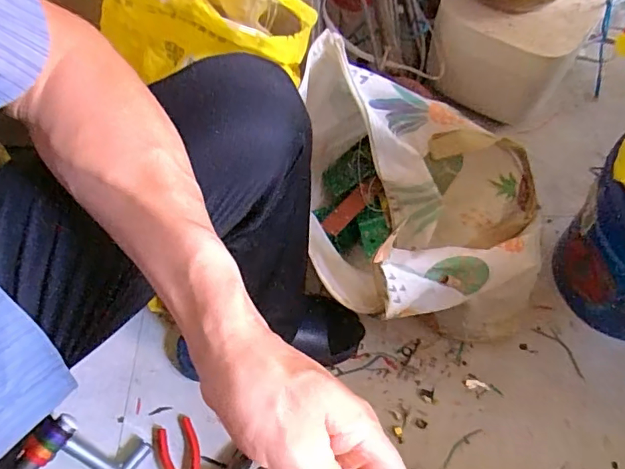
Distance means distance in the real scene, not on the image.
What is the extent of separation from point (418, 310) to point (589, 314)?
33.8 cm

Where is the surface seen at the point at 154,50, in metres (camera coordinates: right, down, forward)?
(-0.170, -0.195, 0.546)

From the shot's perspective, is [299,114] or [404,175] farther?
[404,175]

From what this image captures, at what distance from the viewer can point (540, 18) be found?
0.833 metres

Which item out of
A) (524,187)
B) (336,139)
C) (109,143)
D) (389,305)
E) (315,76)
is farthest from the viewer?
(336,139)

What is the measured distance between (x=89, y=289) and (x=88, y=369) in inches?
13.62

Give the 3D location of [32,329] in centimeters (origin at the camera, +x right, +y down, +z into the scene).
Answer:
(-21.6, 7.4, 37.5)

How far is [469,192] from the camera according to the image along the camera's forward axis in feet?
2.389

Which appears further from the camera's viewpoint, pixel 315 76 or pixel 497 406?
pixel 497 406

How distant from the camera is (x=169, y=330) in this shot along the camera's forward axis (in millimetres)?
747

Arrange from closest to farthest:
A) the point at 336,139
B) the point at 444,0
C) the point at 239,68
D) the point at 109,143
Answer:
the point at 109,143 < the point at 239,68 < the point at 336,139 < the point at 444,0

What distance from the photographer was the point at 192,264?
11.16 inches

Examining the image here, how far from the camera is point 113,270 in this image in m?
0.476

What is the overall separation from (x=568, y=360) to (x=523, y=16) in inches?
21.69

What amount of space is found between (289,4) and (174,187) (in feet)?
1.199

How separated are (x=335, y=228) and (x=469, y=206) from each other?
0.630ft

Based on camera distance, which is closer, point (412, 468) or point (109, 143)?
point (109, 143)

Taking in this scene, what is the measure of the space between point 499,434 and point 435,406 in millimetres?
95

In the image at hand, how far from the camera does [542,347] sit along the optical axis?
2.502 ft

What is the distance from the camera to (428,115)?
635mm

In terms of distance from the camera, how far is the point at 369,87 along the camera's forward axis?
1.954 ft

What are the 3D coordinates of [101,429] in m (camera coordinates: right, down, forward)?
(-0.319, 0.297, 0.727)

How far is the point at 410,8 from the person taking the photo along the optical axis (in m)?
0.812
